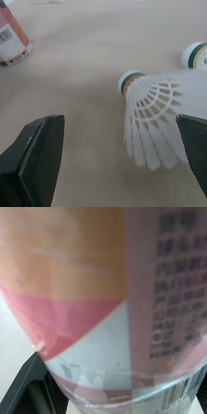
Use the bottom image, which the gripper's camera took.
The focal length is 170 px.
The tube at pixel (121, 293) appears at a camera distance of 0.04 m.
In camera coordinates, point (204, 398) has a depth of 0.07 m.
From the tube at pixel (121, 293) to point (7, 266) it is 0.05 m.
The range from the camera to point (7, 266) is 0.07 m.
Measured in 3D, the distance from point (81, 305) to point (179, 401) is 0.05 m.
The distance separating point (204, 398) and point (79, 299) is roughly 0.07 m.
Relative to the camera, point (103, 258) sits at a depth of 0.04 m.
Looking through the camera, point (179, 401) is about 0.06 m away.
